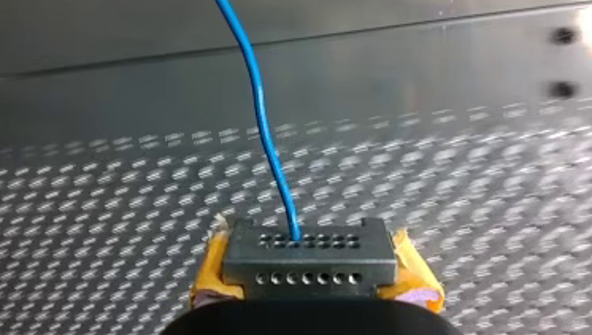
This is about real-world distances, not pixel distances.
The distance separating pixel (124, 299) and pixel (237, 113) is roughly 0.186 metres.
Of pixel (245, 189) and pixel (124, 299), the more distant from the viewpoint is pixel (124, 299).
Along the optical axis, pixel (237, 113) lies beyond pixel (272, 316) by 0.237 metres.
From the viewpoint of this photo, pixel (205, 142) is 0.328 metres away.
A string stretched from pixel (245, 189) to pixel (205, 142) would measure 0.042 metres.
